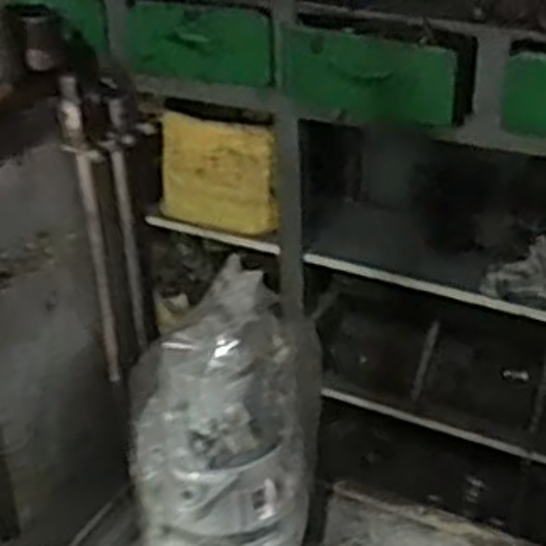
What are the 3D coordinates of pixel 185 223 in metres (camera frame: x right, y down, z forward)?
(-0.163, -0.091, 1.763)

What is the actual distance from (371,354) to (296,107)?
513 mm

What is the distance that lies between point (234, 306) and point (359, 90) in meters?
0.762

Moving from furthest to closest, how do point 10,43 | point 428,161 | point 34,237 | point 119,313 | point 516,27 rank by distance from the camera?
point 428,161 → point 516,27 → point 119,313 → point 34,237 → point 10,43

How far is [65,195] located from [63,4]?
2.974 feet

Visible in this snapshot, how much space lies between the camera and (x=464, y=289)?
156.2 cm

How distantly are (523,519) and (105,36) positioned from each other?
1165 millimetres

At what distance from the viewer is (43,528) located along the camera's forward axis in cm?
80.2

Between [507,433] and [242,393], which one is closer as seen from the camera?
[242,393]

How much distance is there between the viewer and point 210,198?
1676mm

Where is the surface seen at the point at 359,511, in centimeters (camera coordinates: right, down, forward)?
(8.0, 22.0, 87.5)

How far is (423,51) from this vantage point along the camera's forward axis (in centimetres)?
125.2

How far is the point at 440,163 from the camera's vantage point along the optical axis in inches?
62.09

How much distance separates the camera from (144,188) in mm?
1761

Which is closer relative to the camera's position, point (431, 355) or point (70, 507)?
point (70, 507)

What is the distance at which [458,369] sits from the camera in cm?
171.4

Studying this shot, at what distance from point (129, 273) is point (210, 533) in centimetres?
23.4

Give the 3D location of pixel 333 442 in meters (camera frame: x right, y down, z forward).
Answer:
(0.122, 0.338, 1.895)

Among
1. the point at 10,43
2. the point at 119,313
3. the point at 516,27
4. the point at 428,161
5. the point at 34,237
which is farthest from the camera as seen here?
the point at 428,161

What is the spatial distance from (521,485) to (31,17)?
137.8 centimetres

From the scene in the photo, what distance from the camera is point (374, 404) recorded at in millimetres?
1792

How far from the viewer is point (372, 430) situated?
1872mm

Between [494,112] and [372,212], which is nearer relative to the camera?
[494,112]
